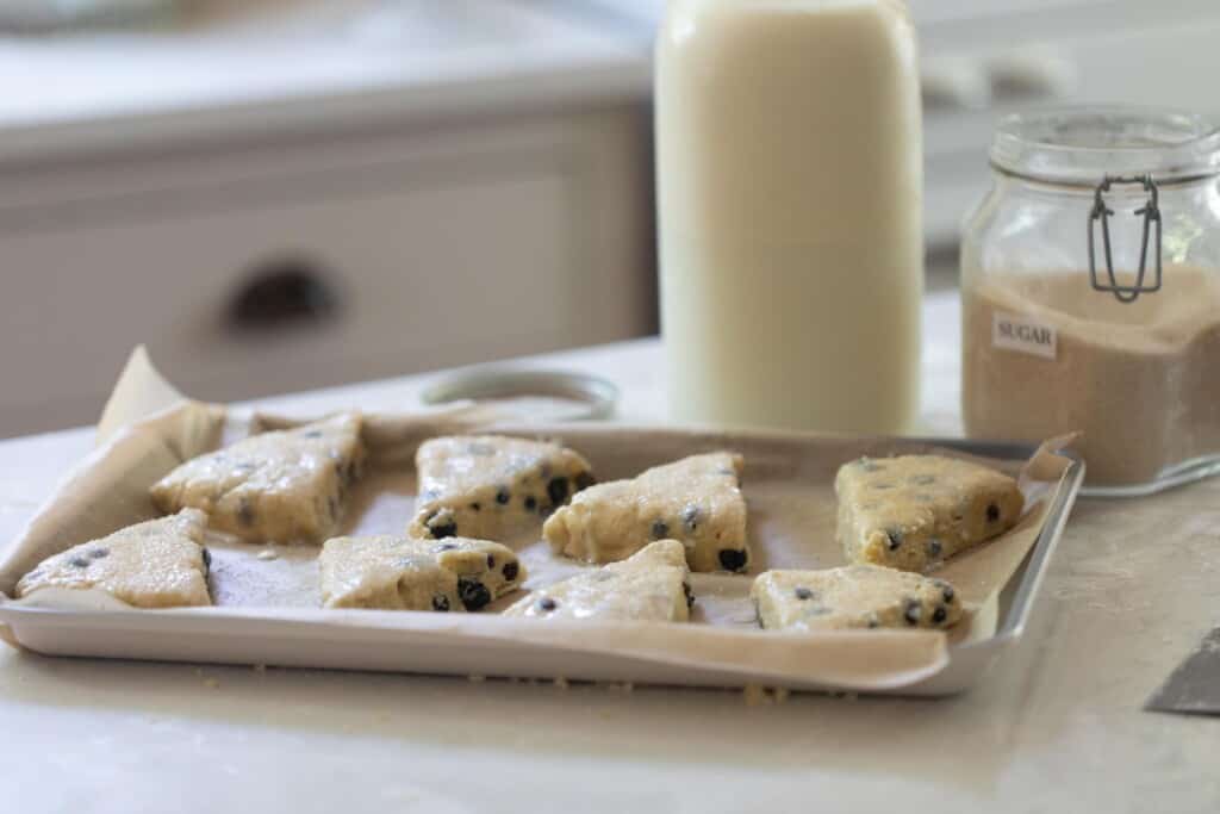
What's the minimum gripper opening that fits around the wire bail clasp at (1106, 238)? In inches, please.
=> roughly 1.2 in
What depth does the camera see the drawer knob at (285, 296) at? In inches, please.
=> I'd estimate 71.7 in.
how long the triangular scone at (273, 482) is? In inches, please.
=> It's 3.7 in long.
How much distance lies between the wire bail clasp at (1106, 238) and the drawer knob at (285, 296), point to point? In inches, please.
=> approx 33.9 in
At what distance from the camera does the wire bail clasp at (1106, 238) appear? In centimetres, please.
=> About 108.6 cm.
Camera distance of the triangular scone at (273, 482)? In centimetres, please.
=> Maybe 111.7 cm.
